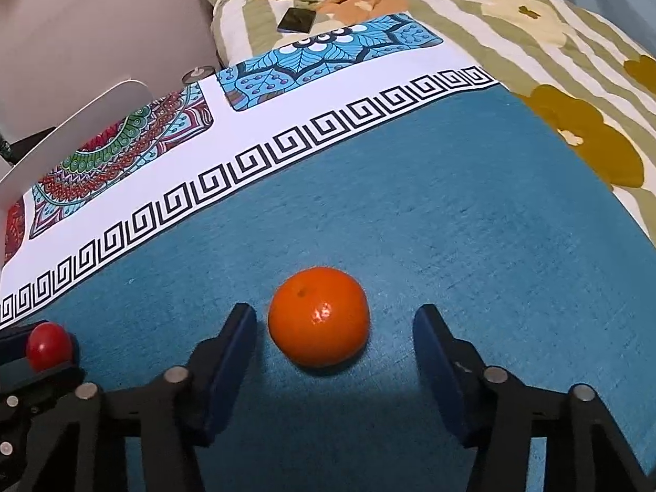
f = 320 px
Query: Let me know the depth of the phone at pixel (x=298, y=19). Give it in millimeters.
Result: 651mm
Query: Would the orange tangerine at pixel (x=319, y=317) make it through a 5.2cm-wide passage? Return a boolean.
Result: true
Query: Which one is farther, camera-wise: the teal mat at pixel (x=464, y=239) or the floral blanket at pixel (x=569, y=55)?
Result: the floral blanket
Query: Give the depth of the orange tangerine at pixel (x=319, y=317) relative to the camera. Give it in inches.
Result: 3.9in
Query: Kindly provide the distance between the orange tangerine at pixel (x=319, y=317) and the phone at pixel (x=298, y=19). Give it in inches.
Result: 30.4in
